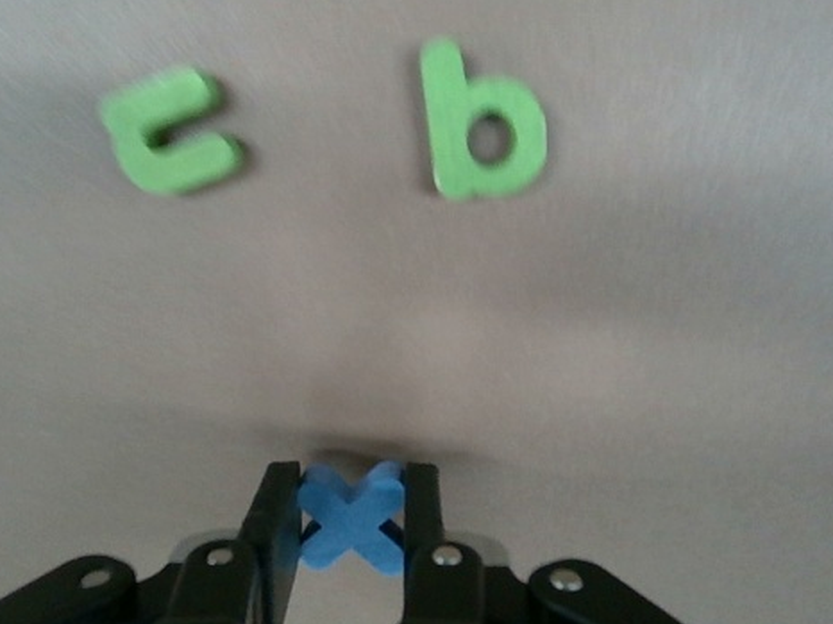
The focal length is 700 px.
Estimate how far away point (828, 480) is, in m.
0.16
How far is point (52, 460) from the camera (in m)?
0.17
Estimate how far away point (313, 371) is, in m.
0.16
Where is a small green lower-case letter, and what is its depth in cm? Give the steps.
Location: (456, 101)
Edge pixels: (428, 122), (540, 109)
Span in pixels = sqrt((540 - 428)^2 + (122 - 109)^2) = 113 px
True span ≈ 2.3 cm
Depth = focal length * true span / span in pixels = 700 * 2.3 / 113 = 14.2 cm
